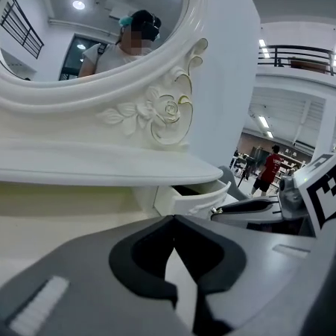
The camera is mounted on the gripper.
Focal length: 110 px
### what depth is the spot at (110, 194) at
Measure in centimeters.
It's roughly 21.3 centimeters from the lens.

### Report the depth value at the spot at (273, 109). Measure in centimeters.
That's 246.0 centimeters.

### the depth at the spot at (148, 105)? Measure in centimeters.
Close to 21.2 centimeters.

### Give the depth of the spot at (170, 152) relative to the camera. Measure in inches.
Maybe 11.5 inches.

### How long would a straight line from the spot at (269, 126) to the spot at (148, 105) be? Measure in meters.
Around 5.103 meters.

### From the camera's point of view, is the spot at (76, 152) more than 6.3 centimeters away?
Yes

